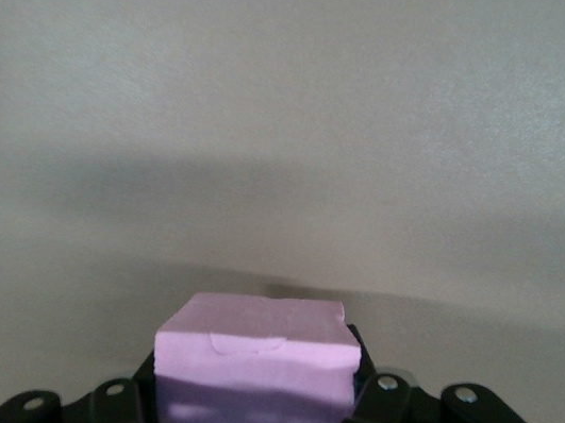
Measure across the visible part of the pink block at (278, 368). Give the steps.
True size ≈ 6.0 cm
Endpoints: (154, 368), (356, 368)
Apparent size = 356 - 154 = 202 px
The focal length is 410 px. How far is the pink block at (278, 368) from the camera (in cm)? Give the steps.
Distance = focal length · true size / apparent size = 410 · 6.0 / 202 = 12.2 cm
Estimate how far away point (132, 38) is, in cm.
21.5
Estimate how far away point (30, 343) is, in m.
0.24
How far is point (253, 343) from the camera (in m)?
0.12
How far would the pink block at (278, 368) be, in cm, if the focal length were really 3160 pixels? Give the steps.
Distance = focal length · true size / apparent size = 3160 · 6.0 / 202 = 93.9 cm
